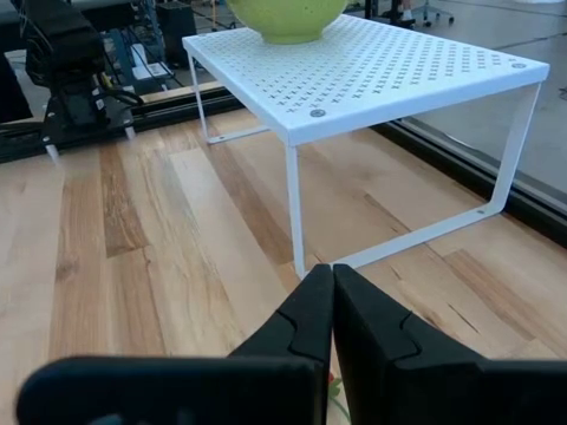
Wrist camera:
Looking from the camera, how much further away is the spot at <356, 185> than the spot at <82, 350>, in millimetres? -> 144 mm
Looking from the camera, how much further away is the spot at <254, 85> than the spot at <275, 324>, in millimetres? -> 224 mm
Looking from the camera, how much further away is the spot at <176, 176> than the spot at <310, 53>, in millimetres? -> 111 mm
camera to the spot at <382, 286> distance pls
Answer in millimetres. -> 302 mm
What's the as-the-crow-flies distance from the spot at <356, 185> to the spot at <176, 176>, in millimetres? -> 217 mm
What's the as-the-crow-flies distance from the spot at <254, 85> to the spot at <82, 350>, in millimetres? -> 231 mm
